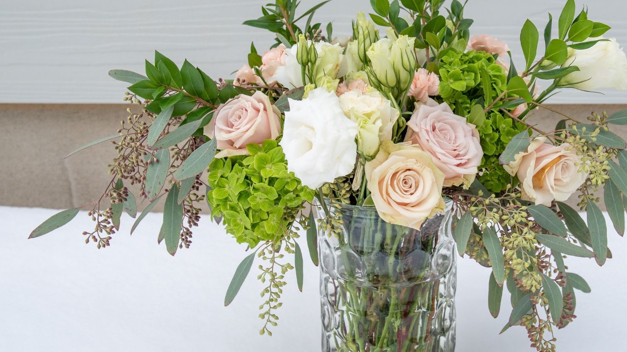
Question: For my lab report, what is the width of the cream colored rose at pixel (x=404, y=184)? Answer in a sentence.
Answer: To grasp the cream colored rose at pixel (x=404, y=184), the gripper must open about 74 mm.

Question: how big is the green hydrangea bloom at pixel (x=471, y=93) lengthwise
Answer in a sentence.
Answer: The longest visible dimension of the green hydrangea bloom at pixel (x=471, y=93) is 129 mm.

